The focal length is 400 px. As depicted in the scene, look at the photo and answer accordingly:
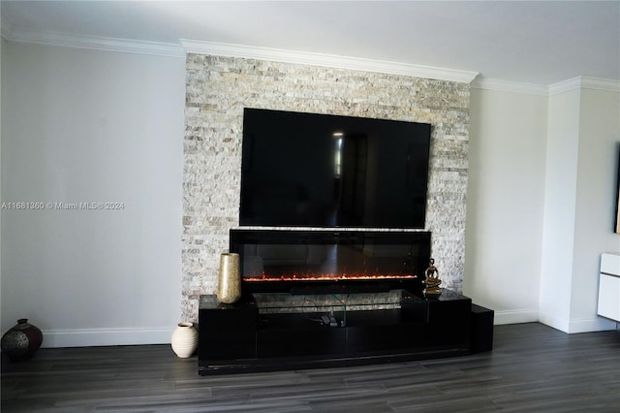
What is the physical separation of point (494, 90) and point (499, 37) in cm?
129

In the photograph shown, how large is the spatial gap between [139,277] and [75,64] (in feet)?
6.30

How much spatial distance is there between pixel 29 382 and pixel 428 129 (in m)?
3.85

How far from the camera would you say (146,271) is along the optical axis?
3580 millimetres

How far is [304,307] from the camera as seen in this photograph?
11.9 feet

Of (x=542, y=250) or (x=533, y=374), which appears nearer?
(x=533, y=374)

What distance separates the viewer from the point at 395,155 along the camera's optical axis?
3.81 meters

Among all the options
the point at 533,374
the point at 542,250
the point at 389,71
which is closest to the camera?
the point at 533,374

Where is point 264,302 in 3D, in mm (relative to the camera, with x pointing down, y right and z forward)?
(871, -407, 3607)

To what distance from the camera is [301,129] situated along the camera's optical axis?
358 centimetres

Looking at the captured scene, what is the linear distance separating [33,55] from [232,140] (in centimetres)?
178

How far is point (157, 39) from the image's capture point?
11.2ft

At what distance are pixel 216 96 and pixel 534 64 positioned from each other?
2.96m

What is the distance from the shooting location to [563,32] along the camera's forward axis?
301cm

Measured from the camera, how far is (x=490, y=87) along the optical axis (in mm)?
4293

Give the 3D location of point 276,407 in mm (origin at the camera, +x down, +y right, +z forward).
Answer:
(1297, -216, 2576)

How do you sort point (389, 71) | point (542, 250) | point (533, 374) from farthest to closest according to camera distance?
point (542, 250) → point (389, 71) → point (533, 374)

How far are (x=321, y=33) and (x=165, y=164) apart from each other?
1.76m

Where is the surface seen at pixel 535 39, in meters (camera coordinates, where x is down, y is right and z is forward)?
(-1.32, 1.78, 3.16)

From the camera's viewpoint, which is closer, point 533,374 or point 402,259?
point 533,374

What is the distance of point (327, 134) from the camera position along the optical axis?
11.9ft

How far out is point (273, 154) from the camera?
139 inches
